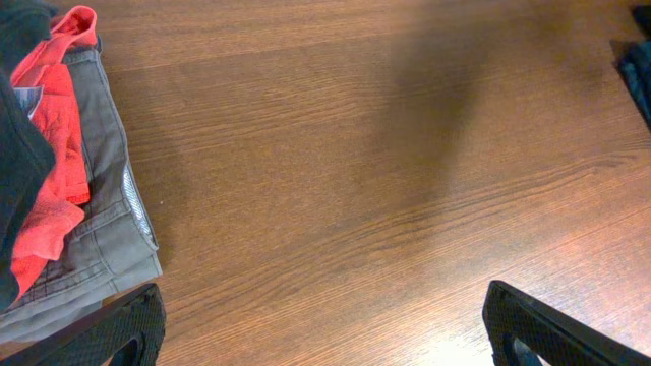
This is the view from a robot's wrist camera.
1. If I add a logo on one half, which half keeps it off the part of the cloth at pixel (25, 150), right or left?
right
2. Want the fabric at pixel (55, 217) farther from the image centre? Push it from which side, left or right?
right
